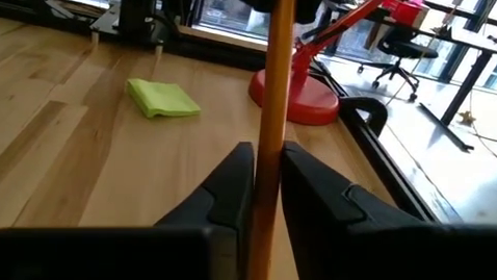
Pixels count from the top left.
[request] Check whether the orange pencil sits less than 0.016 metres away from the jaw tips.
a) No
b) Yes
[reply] a) No
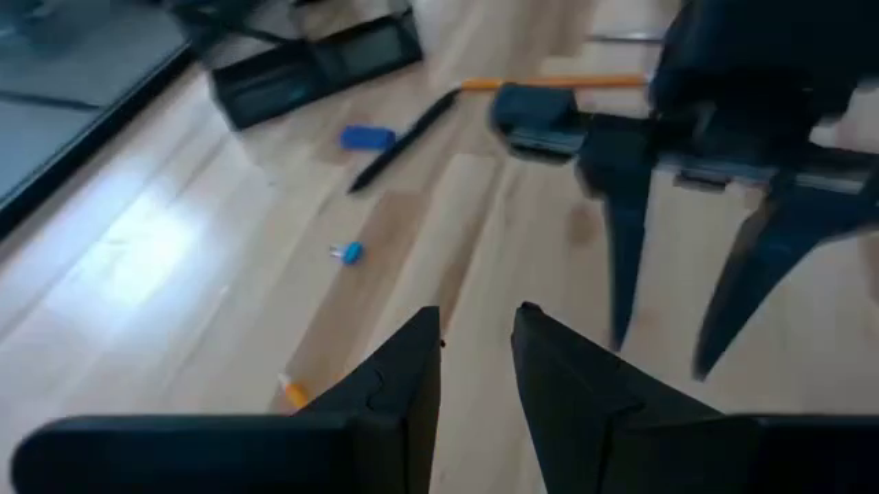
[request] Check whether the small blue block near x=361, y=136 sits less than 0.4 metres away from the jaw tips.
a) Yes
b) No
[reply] a) Yes
